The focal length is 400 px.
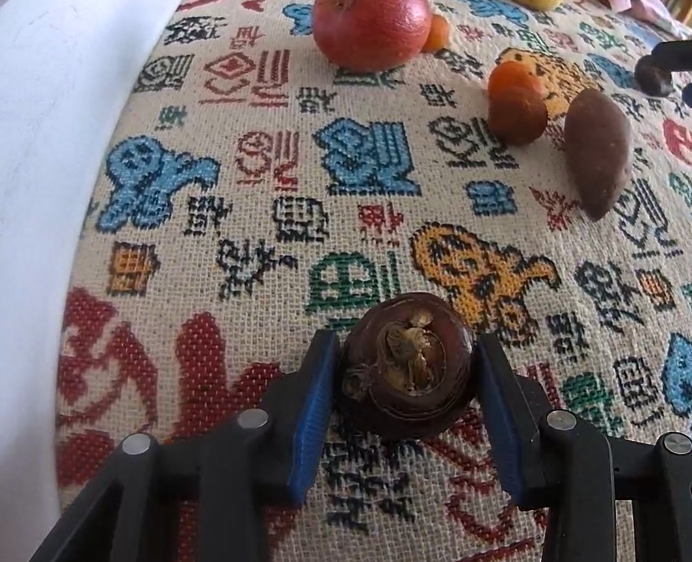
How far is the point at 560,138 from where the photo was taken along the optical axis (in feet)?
0.636

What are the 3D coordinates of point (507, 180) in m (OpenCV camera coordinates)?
(0.074, -0.046, 0.169)

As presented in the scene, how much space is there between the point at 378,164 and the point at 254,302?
0.270 feet

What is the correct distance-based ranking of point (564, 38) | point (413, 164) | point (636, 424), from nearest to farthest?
1. point (636, 424)
2. point (413, 164)
3. point (564, 38)

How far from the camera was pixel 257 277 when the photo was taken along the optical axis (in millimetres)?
141

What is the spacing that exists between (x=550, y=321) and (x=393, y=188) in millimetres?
83

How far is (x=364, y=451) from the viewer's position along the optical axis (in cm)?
11.4

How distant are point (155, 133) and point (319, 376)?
0.492 ft

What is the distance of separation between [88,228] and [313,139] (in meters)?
0.109

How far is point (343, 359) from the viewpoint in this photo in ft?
0.373

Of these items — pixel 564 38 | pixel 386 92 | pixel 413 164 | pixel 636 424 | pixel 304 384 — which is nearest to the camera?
pixel 304 384

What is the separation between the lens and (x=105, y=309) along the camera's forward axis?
0.129 metres

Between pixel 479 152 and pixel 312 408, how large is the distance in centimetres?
14.8

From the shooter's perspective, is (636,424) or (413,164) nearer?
(636,424)

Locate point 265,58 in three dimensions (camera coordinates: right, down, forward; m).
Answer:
(-0.052, -0.129, 0.209)

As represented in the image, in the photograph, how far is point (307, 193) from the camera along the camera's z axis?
16.0 centimetres

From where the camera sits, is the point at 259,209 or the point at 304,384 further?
the point at 259,209

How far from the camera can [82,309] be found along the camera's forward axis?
5.02 inches

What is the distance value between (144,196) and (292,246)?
7.1 cm

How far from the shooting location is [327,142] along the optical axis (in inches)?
6.92

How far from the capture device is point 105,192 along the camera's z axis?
0.503ft

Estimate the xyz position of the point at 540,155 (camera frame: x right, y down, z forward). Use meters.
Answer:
(0.100, -0.065, 0.183)

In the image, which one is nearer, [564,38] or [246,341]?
[246,341]
